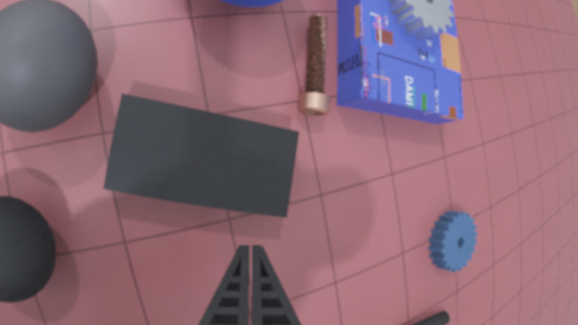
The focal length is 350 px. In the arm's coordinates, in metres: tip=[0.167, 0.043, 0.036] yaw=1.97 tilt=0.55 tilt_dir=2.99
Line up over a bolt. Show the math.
Bolt: pixel (315, 69)
Where the gripper would land: (227, 239)
Error right in the image ≈ 0.041 m
Error up in the image ≈ 0.082 m
Image right, in the arm's axes = (cos(yaw), sin(yaw)) = (cos(1.97), sin(1.97)) = (-0.389, 0.921)
Image up, in the arm's axes = (-sin(yaw), cos(yaw)) = (-0.921, -0.389)
Move = error right × image right + error up × image up = 0.041 × (-0.389, 0.921) + 0.082 × (-0.921, -0.389) = (-0.091, 0.006) m
Target = tip + move = (0.167, 0.043) + (-0.091, 0.006) = (0.076, 0.049) m
Length of the move = √((-0.091)² + 0.006²) = 0.091 m
Lined up before the move (within 0.02 m)? 0.091 ≥ 0.02, so no
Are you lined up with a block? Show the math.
Block: pixel (201, 158)
Where the gripper would land: (227, 239)
Error right in the image ≈ -0.017 m
Error up in the image ≈ 0.037 m
Image right, in the arm's axes = (cos(yaw), sin(yaw)) = (cos(1.97), sin(1.97)) = (-0.389, 0.921)
Image up, in the arm's axes = (-sin(yaw), cos(yaw)) = (-0.921, -0.389)
Move = error right × image right + error up × image up = -0.017 × (-0.389, 0.921) + 0.037 × (-0.921, -0.389) = (-0.027, -0.030) m
Target = tip + move = (0.167, 0.043) + (-0.027, -0.030) = (0.140, 0.013) m
Length of the move = √((-0.027)² + (-0.030)²) = 0.040 m
Lined up (within 0.02 m)? 0.040 ≥ 0.02, so no
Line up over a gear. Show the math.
Gear: pixel (453, 240)
Where the gripper would land: (227, 239)
Error right in the image ≈ 0.142 m
Error up in the image ≈ -0.013 m
Image right, in the arm's axes = (cos(yaw), sin(yaw)) = (cos(1.97), sin(1.97)) = (-0.389, 0.921)
Image up, in the arm's axes = (-sin(yaw), cos(yaw)) = (-0.921, -0.389)
Move = error right × image right + error up × image up = 0.142 × (-0.389, 0.921) + (-0.013) × (-0.921, -0.389) = (-0.043, 0.136) m
Target = tip + move = (0.167, 0.043) + (-0.043, 0.136) = (0.124, 0.179) m
Length of the move = √((-0.043)² + 0.136²) = 0.143 m
Lined up before the move (within 0.02 m)? 0.143 ≥ 0.02, so no
